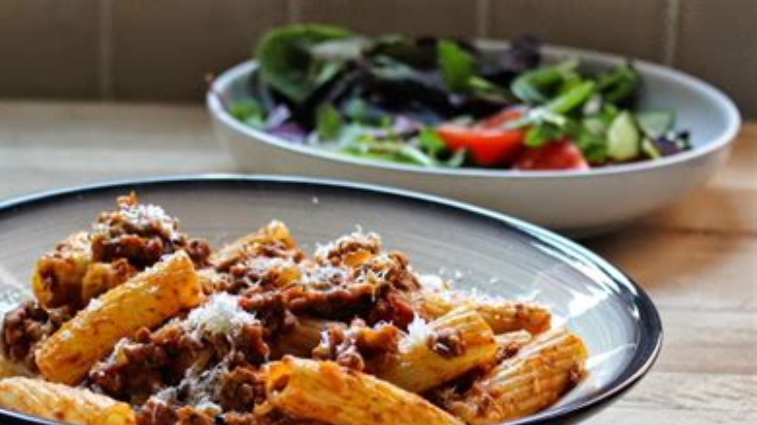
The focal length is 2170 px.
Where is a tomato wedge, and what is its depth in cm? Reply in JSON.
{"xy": [486, 138], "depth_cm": 87.1}
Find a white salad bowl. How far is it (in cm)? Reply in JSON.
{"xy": [519, 189], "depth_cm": 78.4}
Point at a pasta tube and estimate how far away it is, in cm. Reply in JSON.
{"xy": [352, 400], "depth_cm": 54.6}
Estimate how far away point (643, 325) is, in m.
0.603
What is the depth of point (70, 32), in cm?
107.6
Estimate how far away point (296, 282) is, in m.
0.612
